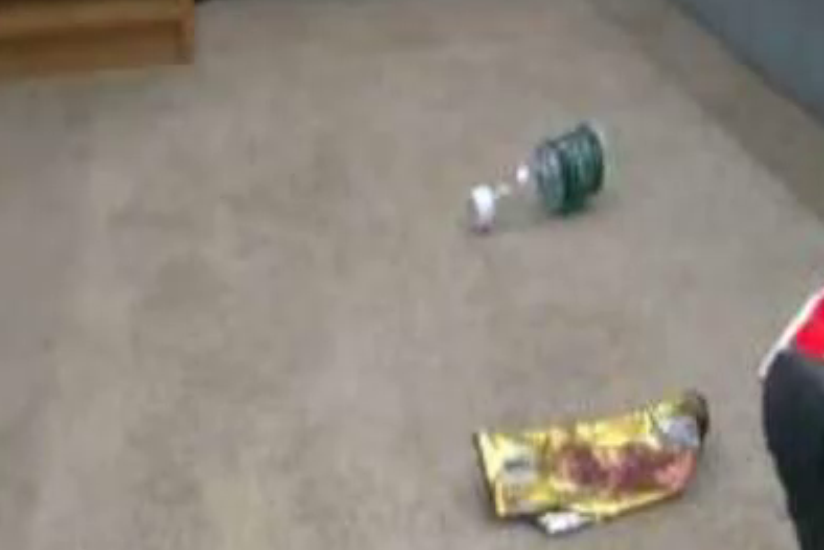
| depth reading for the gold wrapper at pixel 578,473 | 30.0 in |
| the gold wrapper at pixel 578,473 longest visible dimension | 6.5 in |
